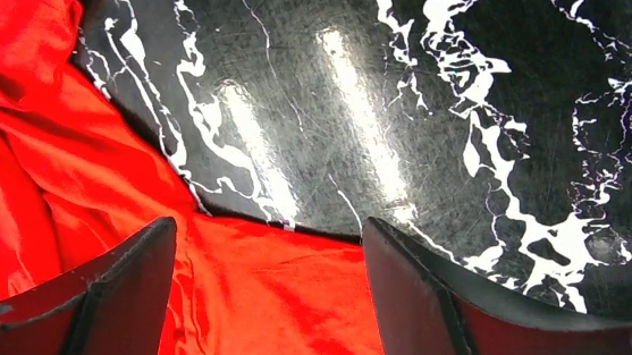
<question>Work out how far left or right the red cloth at pixel (43, 180) is from the claw. (Unit: mm) Reply in plain English.</question>
<answer>My estimate is 173 mm left.</answer>
<question>Project the fingertip-to-red cloth at pixel (43, 180) vector onto the approach axis: how long is it, in mm? Reply in plain English.</question>
<answer>Around 129 mm to go.</answer>
